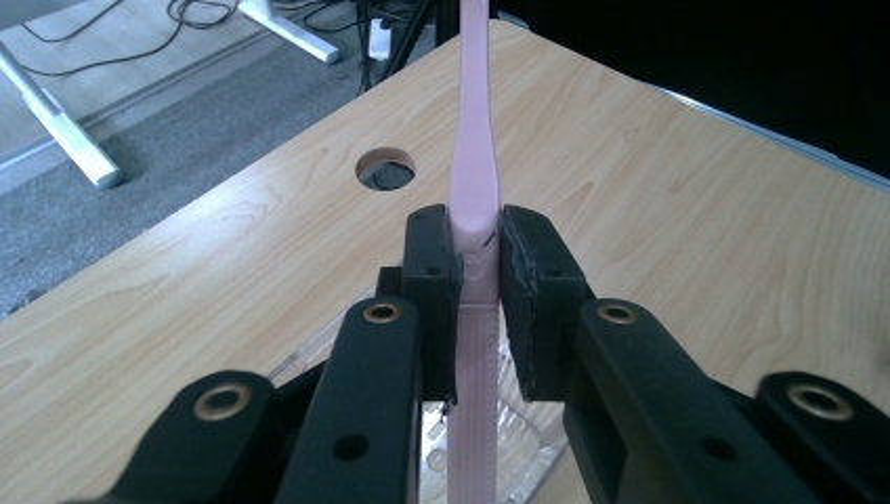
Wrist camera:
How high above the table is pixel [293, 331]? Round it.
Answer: Pixel [293, 331] is 0 cm above the table.
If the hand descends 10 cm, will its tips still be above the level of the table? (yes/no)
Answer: Yes
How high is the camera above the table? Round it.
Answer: The lens's height over the table is 26 cm.
